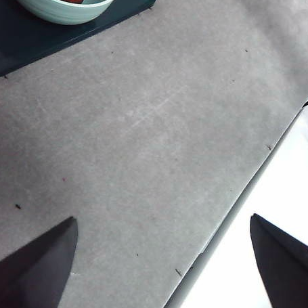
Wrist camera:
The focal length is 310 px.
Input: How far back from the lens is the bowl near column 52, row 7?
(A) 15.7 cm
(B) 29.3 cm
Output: (B) 29.3 cm
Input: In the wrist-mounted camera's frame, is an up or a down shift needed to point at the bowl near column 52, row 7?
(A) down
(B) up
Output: (B) up
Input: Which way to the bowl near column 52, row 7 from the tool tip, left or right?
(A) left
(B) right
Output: (A) left
